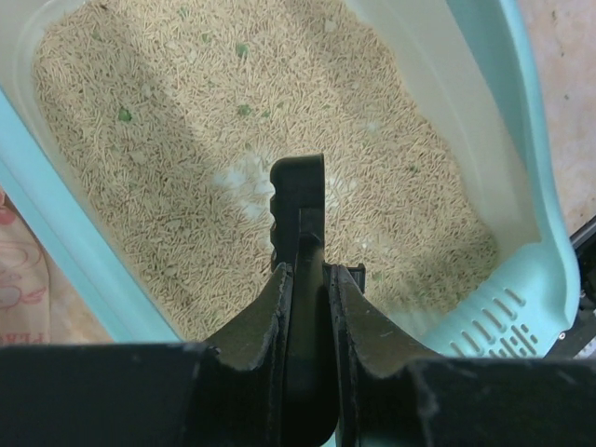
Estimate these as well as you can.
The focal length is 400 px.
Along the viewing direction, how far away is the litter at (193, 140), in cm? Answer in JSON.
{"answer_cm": 33.4}
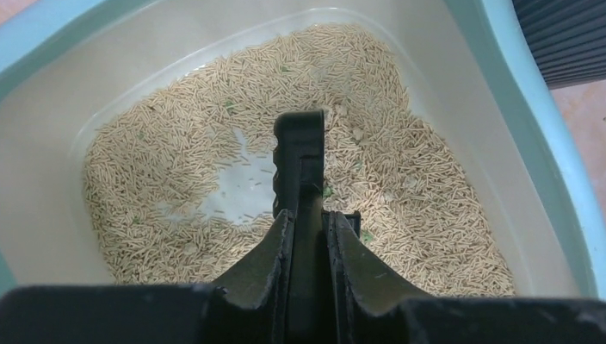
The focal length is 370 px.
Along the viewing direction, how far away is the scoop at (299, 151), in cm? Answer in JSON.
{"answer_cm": 18.8}
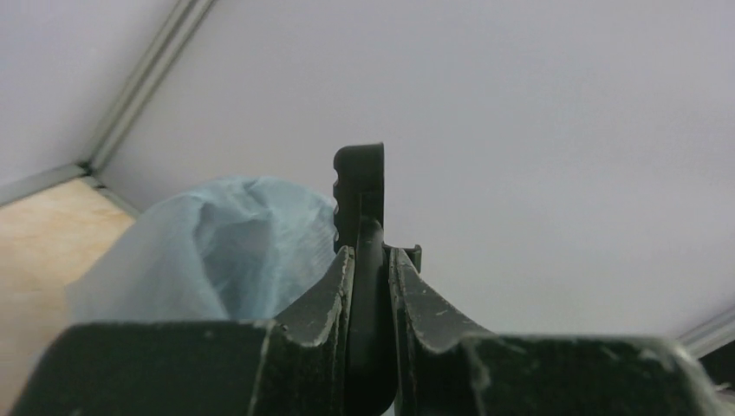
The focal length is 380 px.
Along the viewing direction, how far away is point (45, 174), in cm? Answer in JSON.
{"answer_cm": 54.7}
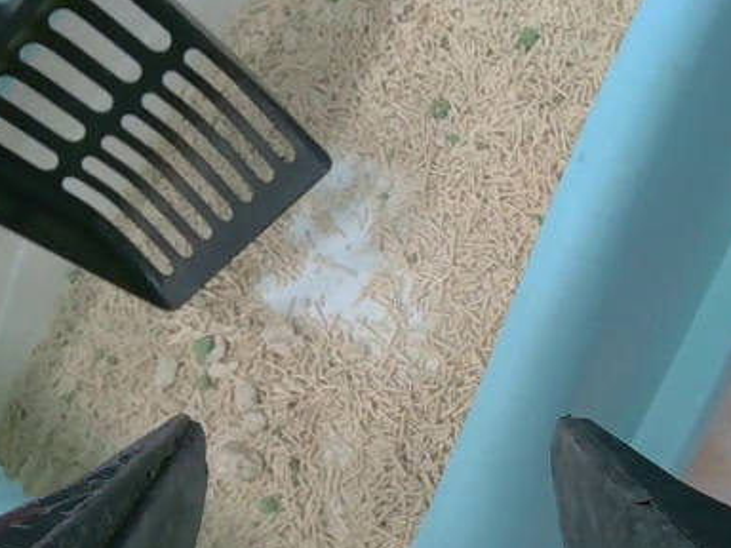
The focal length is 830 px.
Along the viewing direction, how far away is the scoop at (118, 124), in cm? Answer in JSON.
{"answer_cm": 29.0}
